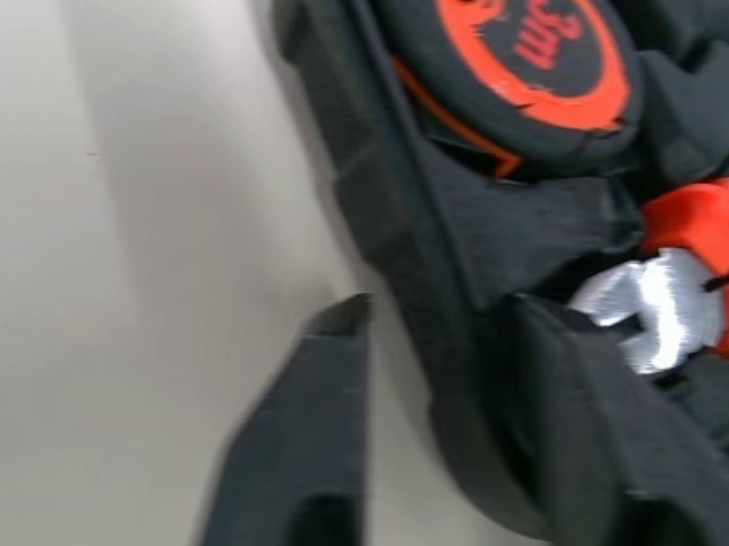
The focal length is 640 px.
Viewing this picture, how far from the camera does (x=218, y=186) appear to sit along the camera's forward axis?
0.380 feet

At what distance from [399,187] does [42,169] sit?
5.9 centimetres

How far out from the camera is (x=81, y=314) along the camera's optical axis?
101 mm

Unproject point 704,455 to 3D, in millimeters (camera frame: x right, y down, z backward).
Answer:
(34, 18, -62)

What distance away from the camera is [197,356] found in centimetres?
10.4

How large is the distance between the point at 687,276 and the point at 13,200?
0.376 feet

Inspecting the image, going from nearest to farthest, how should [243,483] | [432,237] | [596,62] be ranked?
[243,483] → [432,237] → [596,62]

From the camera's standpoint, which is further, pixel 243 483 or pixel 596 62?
pixel 596 62

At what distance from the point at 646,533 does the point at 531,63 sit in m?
0.078

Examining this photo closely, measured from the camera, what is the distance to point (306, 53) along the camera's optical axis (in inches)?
4.92

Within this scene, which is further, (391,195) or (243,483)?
(391,195)

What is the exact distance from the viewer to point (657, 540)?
60mm

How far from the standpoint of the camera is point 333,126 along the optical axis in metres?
0.121

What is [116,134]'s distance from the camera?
0.112 meters

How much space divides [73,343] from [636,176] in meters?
0.104

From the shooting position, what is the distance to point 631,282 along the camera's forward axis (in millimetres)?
105

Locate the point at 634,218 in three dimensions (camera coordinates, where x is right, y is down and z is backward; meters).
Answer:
(0.049, -0.010, -0.113)

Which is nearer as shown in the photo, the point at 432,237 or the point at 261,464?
the point at 261,464

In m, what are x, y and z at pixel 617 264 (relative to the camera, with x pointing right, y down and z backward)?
(0.044, -0.001, -0.109)

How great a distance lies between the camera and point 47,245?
0.102m

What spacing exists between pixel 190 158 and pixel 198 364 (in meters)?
0.038

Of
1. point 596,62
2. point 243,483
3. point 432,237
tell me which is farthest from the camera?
point 596,62
